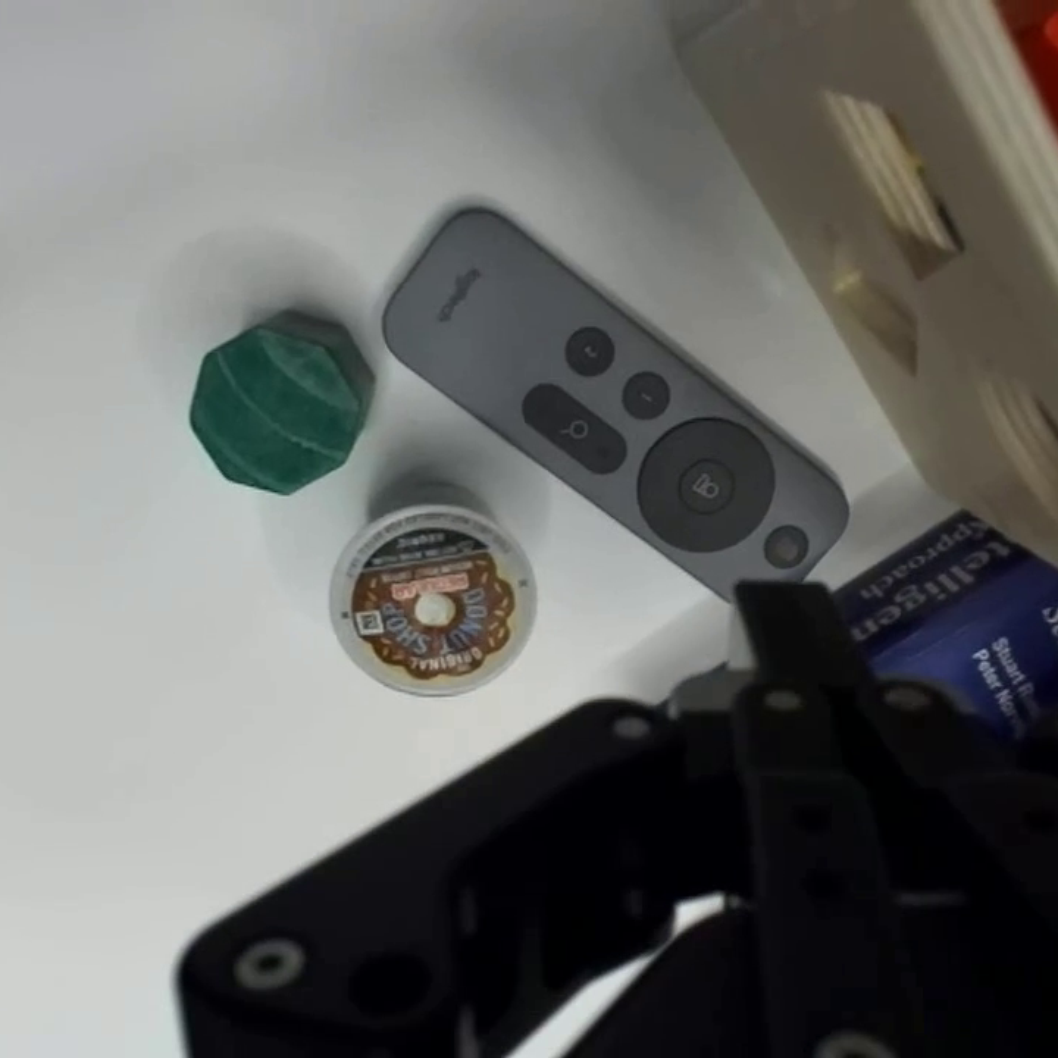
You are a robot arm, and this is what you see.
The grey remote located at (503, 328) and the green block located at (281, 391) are 6.4 cm apart.
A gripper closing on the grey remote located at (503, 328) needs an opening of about 4.6 cm.
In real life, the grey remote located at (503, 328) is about 13.9 cm long.
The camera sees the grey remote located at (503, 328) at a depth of 28.7 cm.
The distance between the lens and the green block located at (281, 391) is 25.2 cm.
